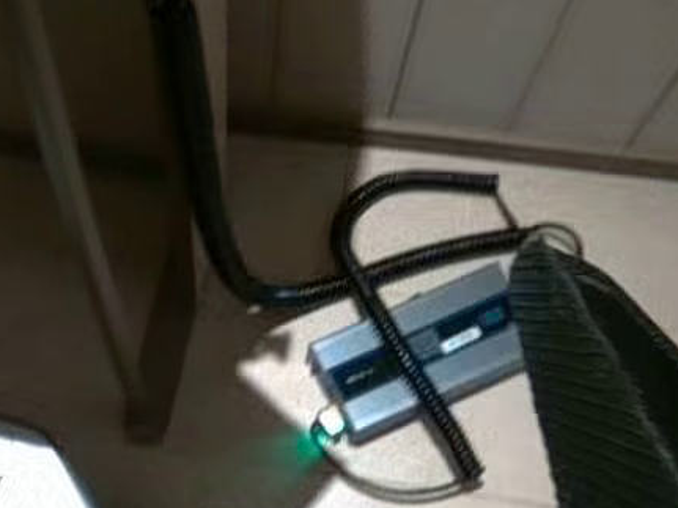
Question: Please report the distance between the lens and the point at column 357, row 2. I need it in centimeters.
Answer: Estimated at 90.5 cm.

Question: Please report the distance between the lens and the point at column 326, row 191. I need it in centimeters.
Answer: About 113.0 cm.

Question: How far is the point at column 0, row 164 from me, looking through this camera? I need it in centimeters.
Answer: About 116.1 cm from the camera.

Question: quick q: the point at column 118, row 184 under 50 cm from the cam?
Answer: No

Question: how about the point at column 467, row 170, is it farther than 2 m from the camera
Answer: No

